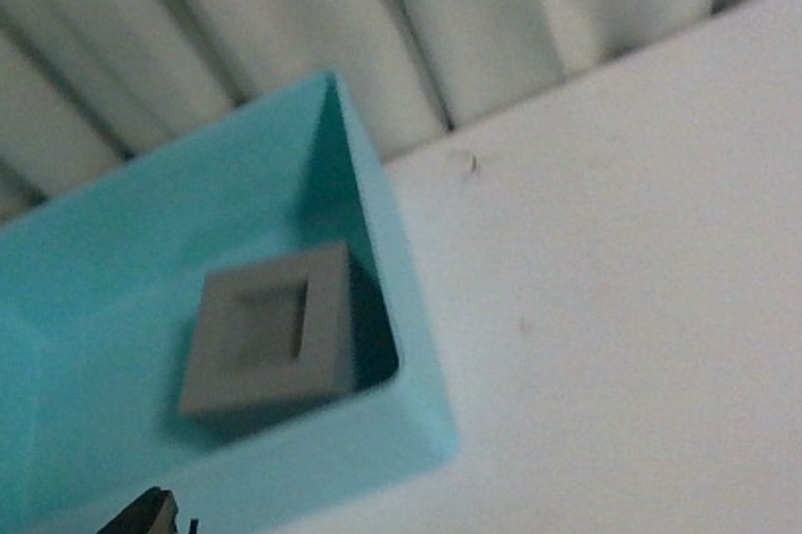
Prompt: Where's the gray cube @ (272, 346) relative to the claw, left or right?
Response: left

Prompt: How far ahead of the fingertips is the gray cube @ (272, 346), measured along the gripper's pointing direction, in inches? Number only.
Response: 11.0

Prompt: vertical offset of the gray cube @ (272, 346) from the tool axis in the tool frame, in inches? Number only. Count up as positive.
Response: -6.1

